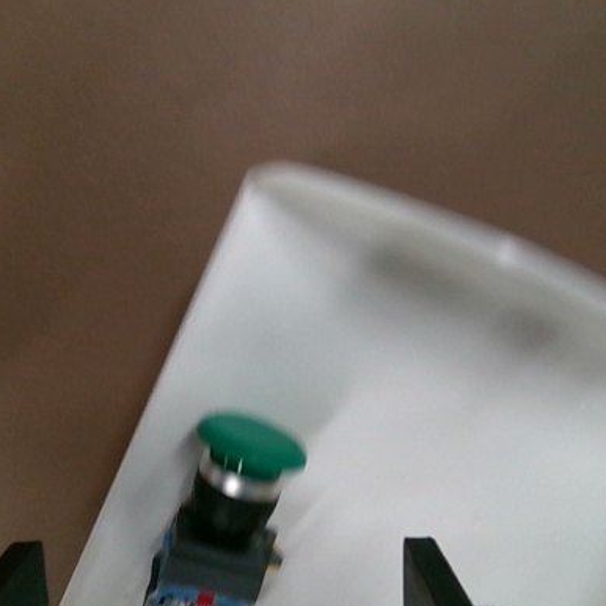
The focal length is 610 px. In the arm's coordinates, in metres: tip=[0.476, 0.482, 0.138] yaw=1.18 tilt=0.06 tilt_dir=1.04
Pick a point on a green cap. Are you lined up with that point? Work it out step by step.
Green cap: pixel (248, 446)
Going straight down, the gripper lands at: (222, 447)
Offset right in the picture ≈ 0.011 m
Offset up in the picture ≈ 0.000 m
Picture right, in the arm's axes = (cos(yaw), sin(yaw)) = (cos(1.18), sin(1.18)) = (0.381, 0.925)
Picture up, in the arm's axes = (-sin(yaw), cos(yaw)) = (-0.925, 0.381)
Move = offset right · picture right + offset up · picture up = 0.011 · (0.381, 0.925) + 0.000 · (-0.925, 0.381) = (0.004, 0.010) m
Goal = tip + move = (0.476, 0.482) + (0.004, 0.010) = (0.480, 0.492) m
Length of the move = √(0.004² + 0.010²) = 0.011 m
Lined up (within 0.02 m)? 0.011 < 0.02, so yes
